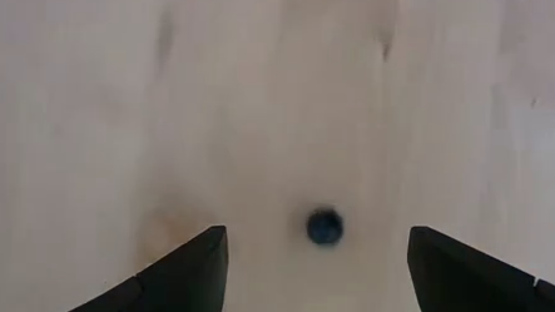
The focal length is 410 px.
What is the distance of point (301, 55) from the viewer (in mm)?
167

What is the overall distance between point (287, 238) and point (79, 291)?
0.082 meters

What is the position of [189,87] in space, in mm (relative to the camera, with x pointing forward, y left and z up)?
(158, 34, 27)

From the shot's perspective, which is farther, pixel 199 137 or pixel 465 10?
pixel 465 10

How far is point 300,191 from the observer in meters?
0.165

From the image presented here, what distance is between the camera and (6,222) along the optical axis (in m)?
0.145

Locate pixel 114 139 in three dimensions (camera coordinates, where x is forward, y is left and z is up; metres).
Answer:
(0.153, 0.062, 0.006)

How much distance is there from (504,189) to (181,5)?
159 mm

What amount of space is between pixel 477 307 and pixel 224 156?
0.354 ft

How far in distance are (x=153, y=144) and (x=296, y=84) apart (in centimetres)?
6.1

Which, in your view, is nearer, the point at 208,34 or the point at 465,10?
the point at 208,34

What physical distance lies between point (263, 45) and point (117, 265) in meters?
0.103

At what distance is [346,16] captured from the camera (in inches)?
6.70

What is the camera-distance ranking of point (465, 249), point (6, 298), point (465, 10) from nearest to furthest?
point (465, 249) < point (6, 298) < point (465, 10)

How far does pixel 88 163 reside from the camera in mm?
151

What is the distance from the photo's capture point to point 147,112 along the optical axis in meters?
0.155

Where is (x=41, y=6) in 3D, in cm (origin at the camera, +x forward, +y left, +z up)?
(14.9, 8.7, 5.5)

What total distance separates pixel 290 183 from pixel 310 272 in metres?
0.038

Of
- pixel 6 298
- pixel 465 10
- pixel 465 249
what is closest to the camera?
pixel 465 249

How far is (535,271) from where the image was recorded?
185 mm

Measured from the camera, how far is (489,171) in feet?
0.595

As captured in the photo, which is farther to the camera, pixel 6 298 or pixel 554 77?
pixel 554 77

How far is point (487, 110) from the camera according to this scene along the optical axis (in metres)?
0.182
